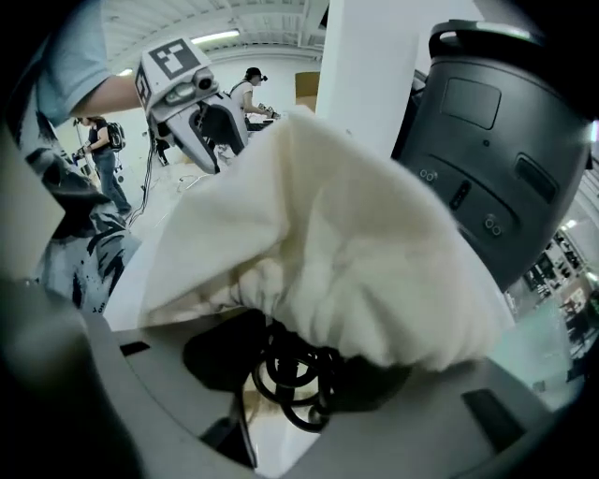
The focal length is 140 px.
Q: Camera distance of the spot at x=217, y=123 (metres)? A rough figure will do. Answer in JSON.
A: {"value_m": 0.14}
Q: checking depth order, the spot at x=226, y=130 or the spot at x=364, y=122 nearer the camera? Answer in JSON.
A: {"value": "spot at x=226, y=130"}
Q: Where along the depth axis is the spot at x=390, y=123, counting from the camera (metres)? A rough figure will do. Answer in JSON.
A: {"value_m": 0.30}
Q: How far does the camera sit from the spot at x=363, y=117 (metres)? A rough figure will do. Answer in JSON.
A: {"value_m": 0.30}
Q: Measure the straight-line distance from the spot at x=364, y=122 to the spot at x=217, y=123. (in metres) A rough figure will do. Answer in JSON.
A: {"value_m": 0.37}
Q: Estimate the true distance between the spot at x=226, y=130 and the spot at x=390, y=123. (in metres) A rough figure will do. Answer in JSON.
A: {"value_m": 0.44}
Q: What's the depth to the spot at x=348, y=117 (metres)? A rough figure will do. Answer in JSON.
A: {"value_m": 0.30}
